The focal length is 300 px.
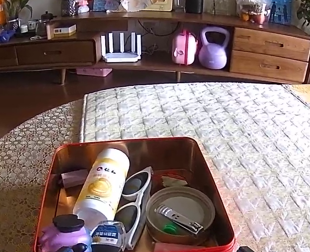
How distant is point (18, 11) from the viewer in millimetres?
2051

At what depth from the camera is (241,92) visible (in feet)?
2.29

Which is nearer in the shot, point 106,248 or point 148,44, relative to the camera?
point 106,248

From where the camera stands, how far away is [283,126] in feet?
1.84

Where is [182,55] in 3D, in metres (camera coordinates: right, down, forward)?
(0.166, -0.438, 1.815)

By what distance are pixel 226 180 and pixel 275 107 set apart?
311 mm

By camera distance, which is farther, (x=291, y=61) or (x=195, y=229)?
(x=291, y=61)

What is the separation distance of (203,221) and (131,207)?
8.2cm

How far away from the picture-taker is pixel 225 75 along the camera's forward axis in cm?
181.6

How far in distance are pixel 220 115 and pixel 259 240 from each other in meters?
0.31

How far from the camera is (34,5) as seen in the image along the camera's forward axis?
2029 millimetres

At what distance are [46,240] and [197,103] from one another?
1.512ft

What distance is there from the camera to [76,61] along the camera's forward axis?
6.217 ft

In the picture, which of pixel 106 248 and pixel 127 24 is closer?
pixel 106 248

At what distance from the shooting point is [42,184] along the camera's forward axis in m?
0.40

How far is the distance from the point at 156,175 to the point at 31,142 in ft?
0.84

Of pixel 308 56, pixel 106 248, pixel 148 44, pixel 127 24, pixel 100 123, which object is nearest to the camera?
pixel 106 248

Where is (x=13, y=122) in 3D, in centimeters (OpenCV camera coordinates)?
(-81.4, -4.6, 158.9)

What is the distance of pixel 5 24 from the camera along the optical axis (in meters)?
2.02

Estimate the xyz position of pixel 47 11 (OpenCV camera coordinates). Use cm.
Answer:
(-79.0, -89.1, 203.6)

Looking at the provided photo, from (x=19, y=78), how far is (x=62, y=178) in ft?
6.81

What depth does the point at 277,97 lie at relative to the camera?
26.95 inches

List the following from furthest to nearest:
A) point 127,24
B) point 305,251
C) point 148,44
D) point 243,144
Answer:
point 148,44 → point 127,24 → point 243,144 → point 305,251
